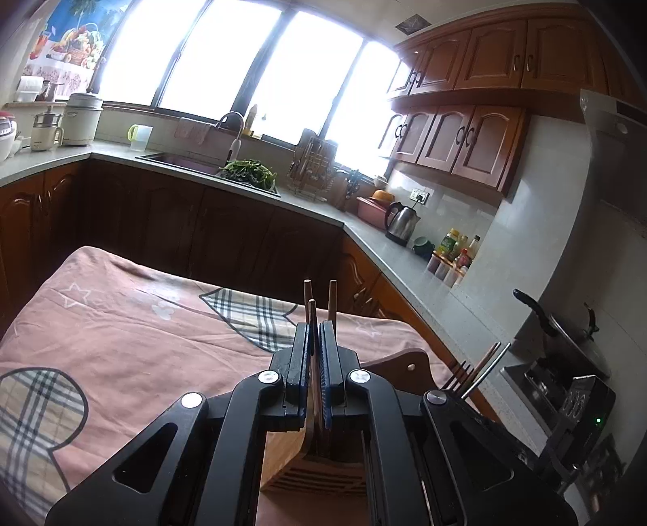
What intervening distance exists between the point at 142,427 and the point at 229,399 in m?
0.214

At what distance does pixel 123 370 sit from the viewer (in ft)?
0.700

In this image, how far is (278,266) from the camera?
1318 mm

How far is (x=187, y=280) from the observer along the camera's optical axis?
0.426m

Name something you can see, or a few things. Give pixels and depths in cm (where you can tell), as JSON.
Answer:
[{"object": "fork tines", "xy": [459, 374]}, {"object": "wooden holder", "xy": [285, 457], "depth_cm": 14.3}, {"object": "chopstick", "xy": [311, 320]}]

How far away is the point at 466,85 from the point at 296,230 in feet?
3.726

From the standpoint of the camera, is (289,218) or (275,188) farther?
(275,188)

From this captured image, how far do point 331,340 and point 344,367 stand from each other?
1.8cm

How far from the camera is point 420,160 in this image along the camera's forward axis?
1.197 metres

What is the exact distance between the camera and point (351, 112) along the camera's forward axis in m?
1.701

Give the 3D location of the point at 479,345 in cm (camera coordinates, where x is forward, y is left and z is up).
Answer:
(55.2, -46.5, -22.2)

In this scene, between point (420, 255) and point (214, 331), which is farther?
point (420, 255)

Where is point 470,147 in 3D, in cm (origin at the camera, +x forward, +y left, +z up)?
(87.3, -72.0, 53.4)

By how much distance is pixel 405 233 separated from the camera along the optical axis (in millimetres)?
1386

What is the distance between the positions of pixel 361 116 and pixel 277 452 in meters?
2.113

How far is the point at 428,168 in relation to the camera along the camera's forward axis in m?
1.157

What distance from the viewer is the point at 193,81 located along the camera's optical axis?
1.325 metres
